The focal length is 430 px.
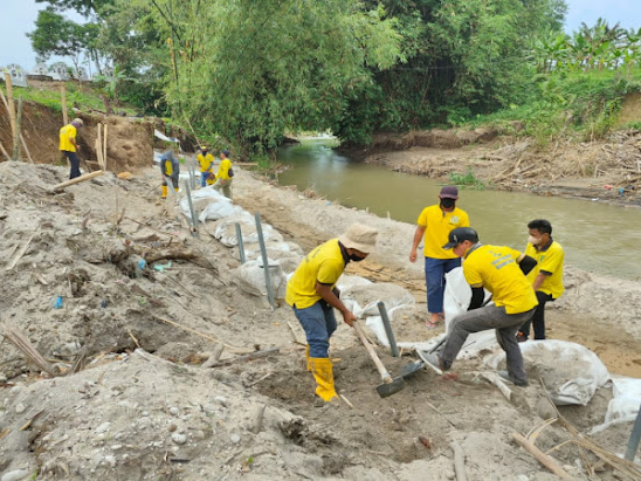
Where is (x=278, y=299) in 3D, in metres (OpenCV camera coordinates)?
(-0.54, 0.76, 5.57)

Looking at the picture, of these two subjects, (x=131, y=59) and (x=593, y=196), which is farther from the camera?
(x=131, y=59)

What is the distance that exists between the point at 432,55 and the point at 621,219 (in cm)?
1308

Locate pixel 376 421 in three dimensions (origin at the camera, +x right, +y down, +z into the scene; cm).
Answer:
(37, 122, 291)

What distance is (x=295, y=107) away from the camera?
54.2 feet

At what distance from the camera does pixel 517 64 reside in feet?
76.1

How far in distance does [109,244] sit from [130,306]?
1096 millimetres

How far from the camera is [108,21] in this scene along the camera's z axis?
24.8 m

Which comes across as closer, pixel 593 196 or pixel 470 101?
pixel 593 196

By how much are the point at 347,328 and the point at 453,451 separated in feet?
7.77

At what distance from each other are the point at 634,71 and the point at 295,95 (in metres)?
14.3

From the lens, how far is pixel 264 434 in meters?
2.28

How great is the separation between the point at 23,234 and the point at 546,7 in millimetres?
33476

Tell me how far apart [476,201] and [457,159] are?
16.7 ft

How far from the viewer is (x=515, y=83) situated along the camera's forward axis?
2290 cm

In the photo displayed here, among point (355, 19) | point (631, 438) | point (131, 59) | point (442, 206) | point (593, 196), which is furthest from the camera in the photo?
point (131, 59)

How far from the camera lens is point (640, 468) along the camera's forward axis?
2.72 meters

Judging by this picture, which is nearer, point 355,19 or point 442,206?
point 442,206

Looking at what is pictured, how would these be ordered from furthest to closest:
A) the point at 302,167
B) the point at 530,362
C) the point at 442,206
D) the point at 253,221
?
the point at 302,167
the point at 253,221
the point at 442,206
the point at 530,362

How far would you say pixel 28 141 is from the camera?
11.0 meters

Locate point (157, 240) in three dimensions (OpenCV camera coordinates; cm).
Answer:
(-231, 0, 608)

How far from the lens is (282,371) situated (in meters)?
3.33

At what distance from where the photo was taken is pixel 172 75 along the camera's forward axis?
18245 millimetres
